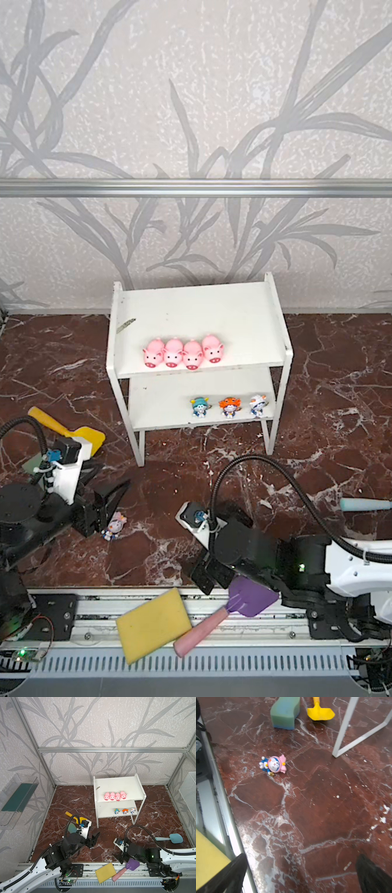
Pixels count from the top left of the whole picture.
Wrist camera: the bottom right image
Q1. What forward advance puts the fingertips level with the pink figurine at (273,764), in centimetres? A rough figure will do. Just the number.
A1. 15

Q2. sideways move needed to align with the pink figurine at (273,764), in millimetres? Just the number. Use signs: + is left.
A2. 48

